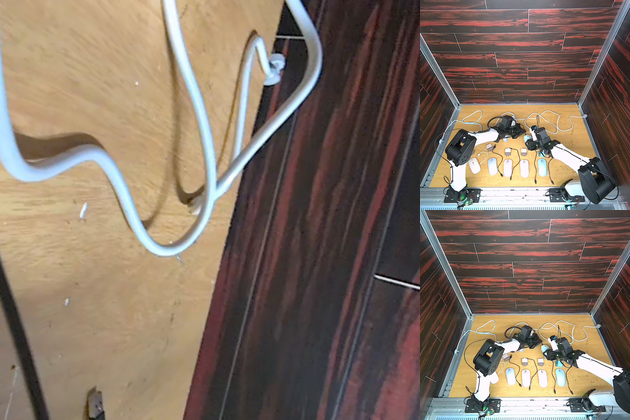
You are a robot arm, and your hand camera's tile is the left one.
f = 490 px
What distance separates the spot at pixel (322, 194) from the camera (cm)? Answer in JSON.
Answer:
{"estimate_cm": 60.1}
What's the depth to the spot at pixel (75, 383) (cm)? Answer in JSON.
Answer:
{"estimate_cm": 27.9}
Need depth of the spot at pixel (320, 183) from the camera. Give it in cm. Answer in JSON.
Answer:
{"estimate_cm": 60.1}
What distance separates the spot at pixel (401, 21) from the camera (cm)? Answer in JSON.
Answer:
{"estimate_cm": 58.9}
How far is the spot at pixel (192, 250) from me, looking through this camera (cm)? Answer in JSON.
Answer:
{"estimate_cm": 45.5}
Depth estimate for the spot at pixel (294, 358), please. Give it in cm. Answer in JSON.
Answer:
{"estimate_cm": 60.6}
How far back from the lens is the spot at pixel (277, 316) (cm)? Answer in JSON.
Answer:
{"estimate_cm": 60.9}
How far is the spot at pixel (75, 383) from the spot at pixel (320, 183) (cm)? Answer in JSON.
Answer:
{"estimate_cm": 39.0}
